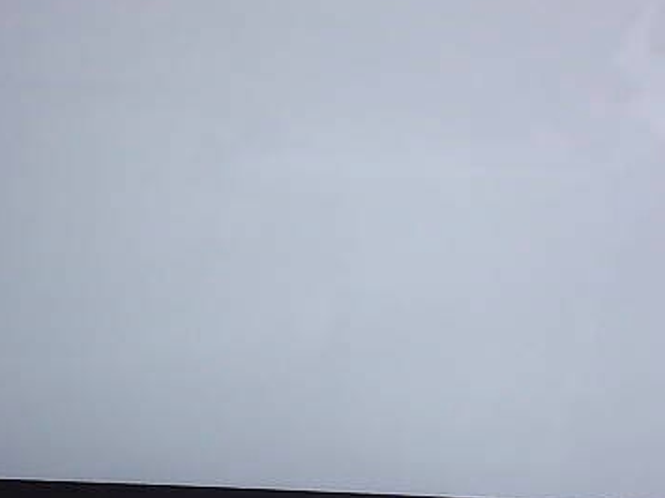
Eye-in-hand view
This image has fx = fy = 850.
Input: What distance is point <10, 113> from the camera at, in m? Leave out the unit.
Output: 0.429
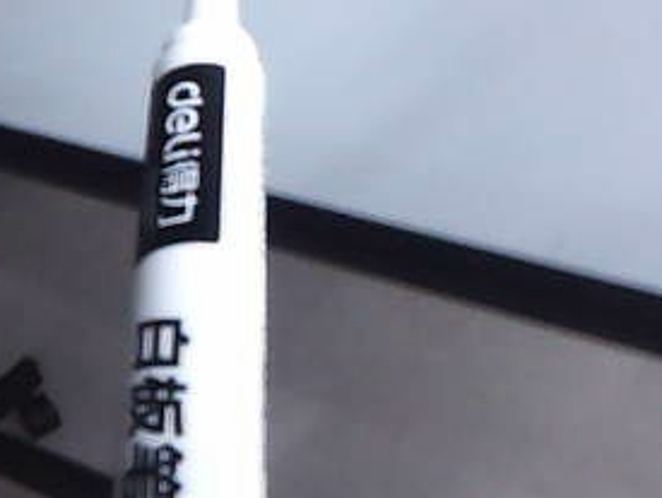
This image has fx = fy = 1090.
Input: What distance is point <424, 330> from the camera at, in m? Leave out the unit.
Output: 1.557
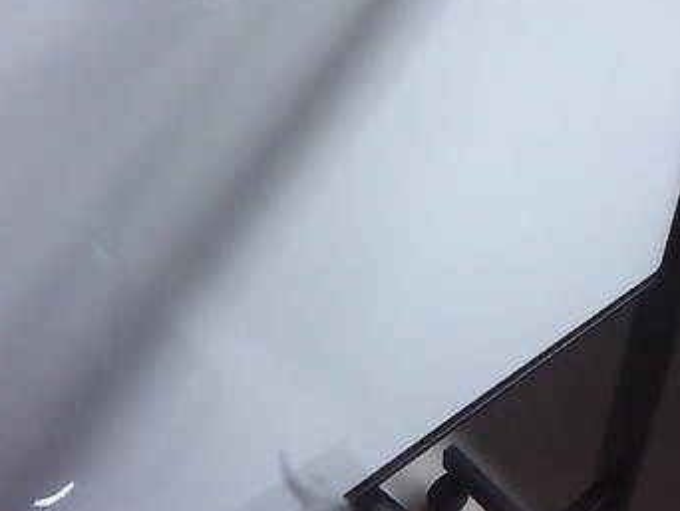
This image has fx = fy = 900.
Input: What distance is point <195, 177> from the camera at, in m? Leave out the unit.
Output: 0.384
